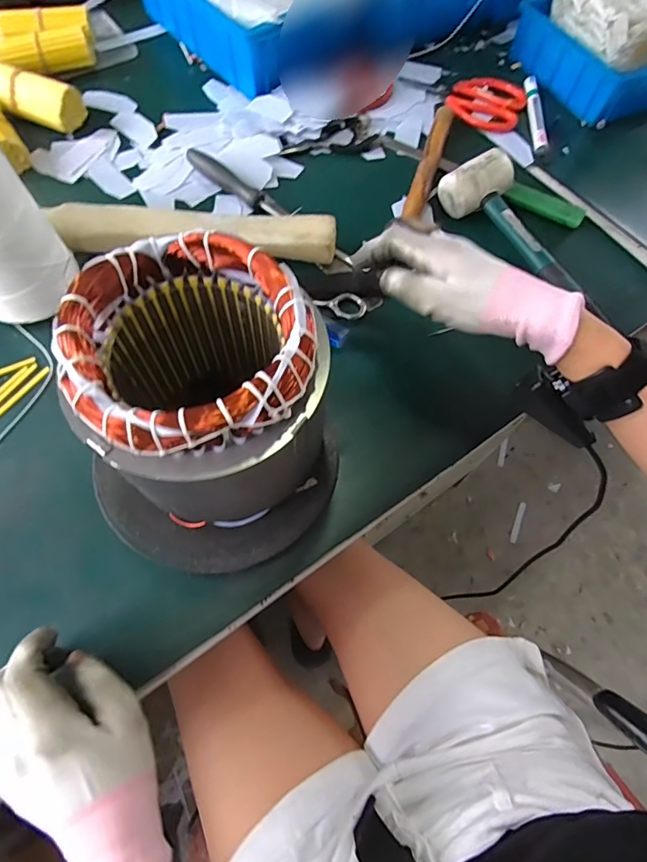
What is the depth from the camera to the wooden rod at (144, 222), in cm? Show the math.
Edge pixels: (53, 226), (335, 240)
True size across the line of sight ≈ 28.6 cm
Size in pixels = √((335 − 53)² + (240 − 226)²) = 282 px
Focal length ≈ 460 px
Distance from the camera = focal length × true size / size in pixels = 460 × 28.6 / 282 = 46.7 cm
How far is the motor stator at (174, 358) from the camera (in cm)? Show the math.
Edge pixels: (196, 231), (194, 524)
True size across the line of sight ≈ 19.9 cm
Size in pixels = √((196 − 194)² + (524 − 231)²) = 293 px
Distance from the camera = focal length × true size / size in pixels = 460 × 19.9 / 293 = 31.2 cm
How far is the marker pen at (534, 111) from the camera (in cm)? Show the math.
Edge pixels: (528, 76), (542, 155)
True size across the line of sight ≈ 10.2 cm
Size in pixels = √((542 − 528)² + (155 − 76)²) = 80 px
Distance from the camera = focal length × true size / size in pixels = 460 × 10.2 / 80 = 58.6 cm
